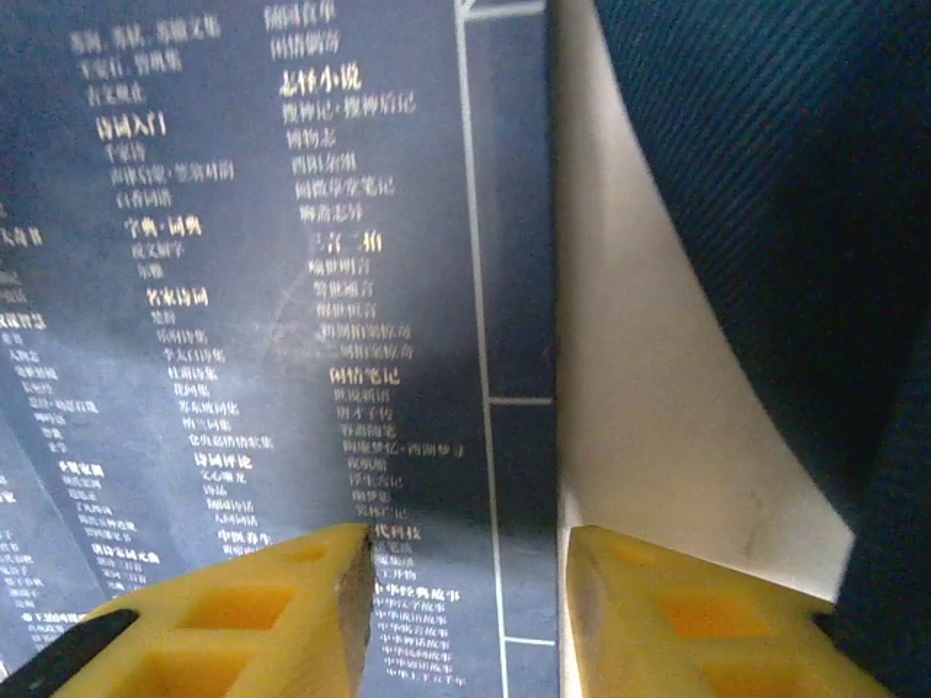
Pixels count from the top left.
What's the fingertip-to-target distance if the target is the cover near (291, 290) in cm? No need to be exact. 5
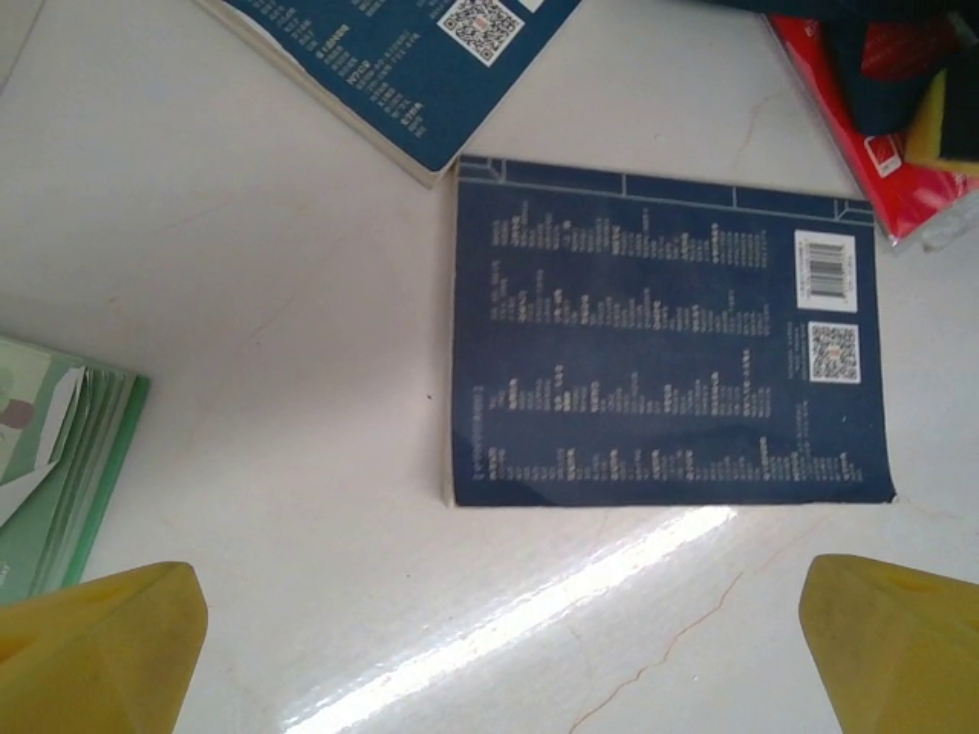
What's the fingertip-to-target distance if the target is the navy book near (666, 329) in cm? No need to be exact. 17
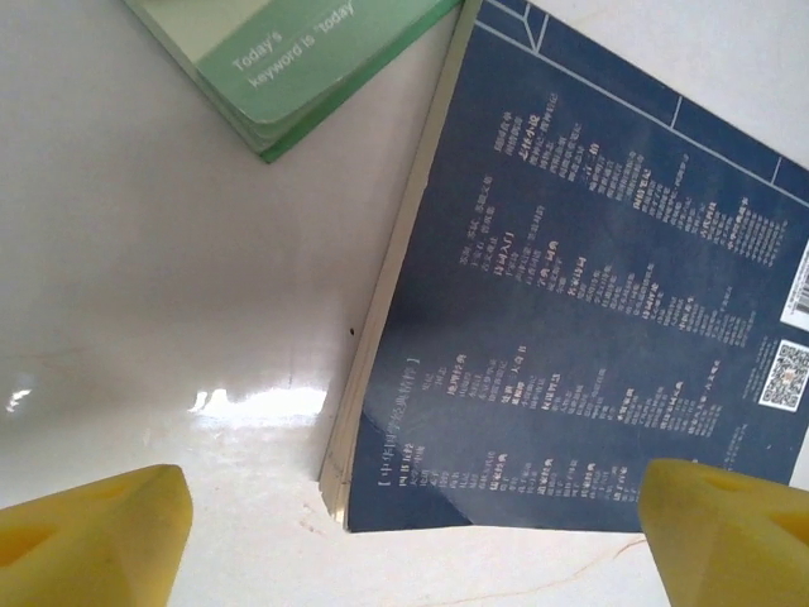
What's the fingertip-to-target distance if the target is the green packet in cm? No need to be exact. 8
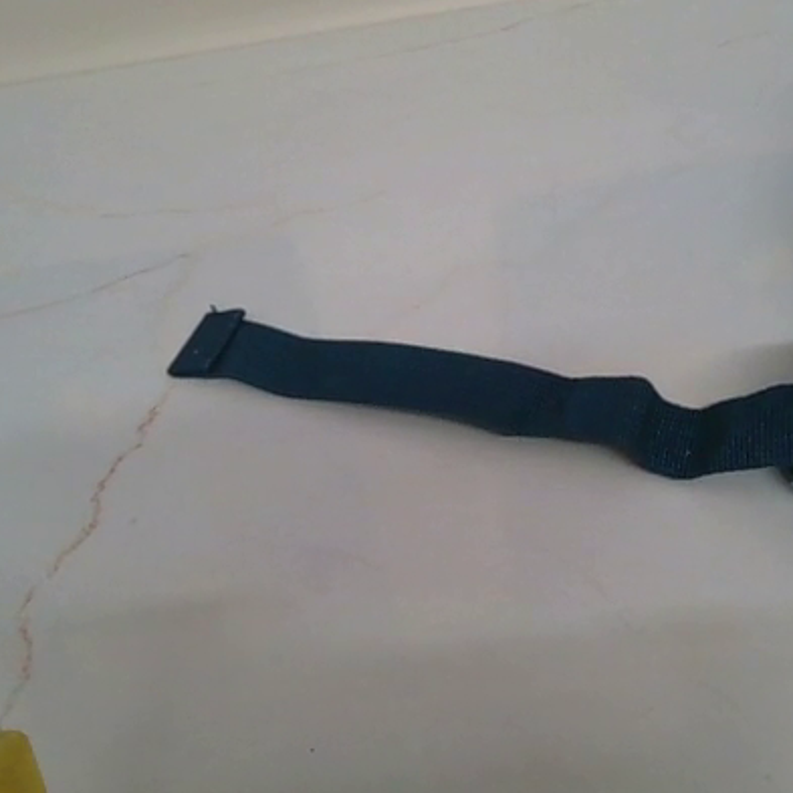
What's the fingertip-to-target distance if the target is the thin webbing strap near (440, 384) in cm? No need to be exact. 13
